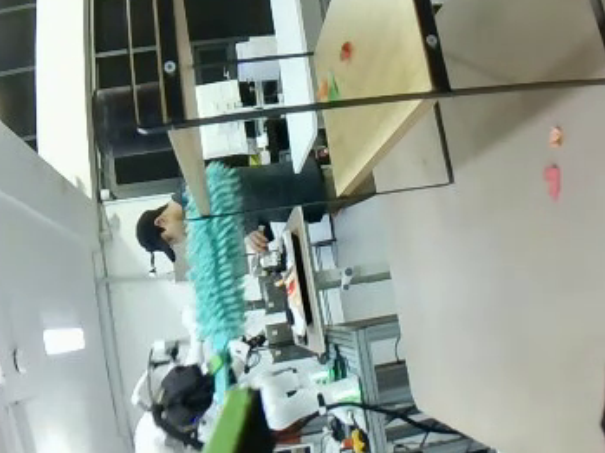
Say the depth of the shelf located at (380, 7). (in centimeters) Answer in JSON.
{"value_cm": 49.6}
Say the depth of the spot at pixel (463, 332). (in centimeters) Answer in JSON.
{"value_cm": 86.0}
Say the depth of the spot at pixel (219, 18). (in centimeters) Answer in JSON.
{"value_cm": 585.9}
Say the depth of the spot at pixel (403, 96). (in centimeters) Answer in JSON.
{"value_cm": 41.3}
Say the depth of the spot at pixel (435, 377). (in centimeters) Answer in JSON.
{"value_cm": 101.8}
Say the depth of the spot at pixel (352, 374). (in centimeters) Answer in JSON.
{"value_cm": 280.0}
Estimate depth: the spot at pixel (415, 151). (in centimeters) Answer in JSON.
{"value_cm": 97.9}
